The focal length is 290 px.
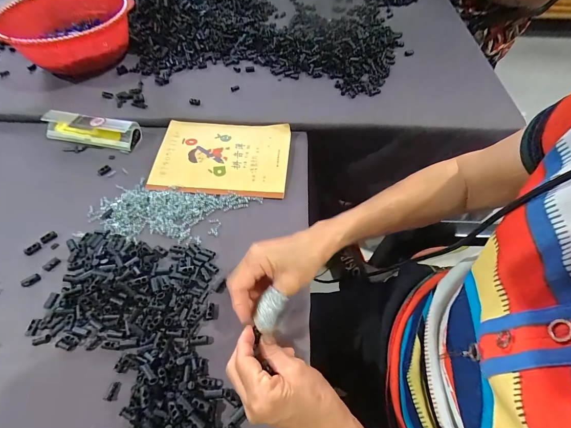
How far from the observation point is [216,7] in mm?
736

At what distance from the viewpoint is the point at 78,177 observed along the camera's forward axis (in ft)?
1.537

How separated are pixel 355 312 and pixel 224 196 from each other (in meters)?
0.273

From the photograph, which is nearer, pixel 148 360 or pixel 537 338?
pixel 537 338

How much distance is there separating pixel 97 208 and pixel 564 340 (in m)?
0.516

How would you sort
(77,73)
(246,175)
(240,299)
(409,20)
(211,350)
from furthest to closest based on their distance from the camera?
1. (409,20)
2. (77,73)
3. (246,175)
4. (211,350)
5. (240,299)

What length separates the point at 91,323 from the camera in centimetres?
32.9

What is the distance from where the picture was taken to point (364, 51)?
23.16 inches

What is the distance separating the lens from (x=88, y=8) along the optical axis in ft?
2.022

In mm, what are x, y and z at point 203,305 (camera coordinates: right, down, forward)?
(-97, 109, 339)

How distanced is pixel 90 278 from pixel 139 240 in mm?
72

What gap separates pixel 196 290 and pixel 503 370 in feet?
0.994

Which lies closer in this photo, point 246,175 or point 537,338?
point 537,338

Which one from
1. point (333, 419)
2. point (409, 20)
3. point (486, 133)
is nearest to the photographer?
point (333, 419)

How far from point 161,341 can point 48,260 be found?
0.677ft

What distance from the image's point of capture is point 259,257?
0.285 metres

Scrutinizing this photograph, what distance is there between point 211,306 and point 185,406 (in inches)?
3.90

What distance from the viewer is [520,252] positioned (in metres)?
0.219

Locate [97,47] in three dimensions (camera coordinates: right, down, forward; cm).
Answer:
(-33.6, -29.7, 52.1)

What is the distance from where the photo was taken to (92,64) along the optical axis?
0.550 metres

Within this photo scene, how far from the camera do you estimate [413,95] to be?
0.687 m

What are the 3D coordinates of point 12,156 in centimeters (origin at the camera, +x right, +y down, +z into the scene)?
(-46.8, -9.7, 49.6)

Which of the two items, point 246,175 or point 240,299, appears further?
point 246,175
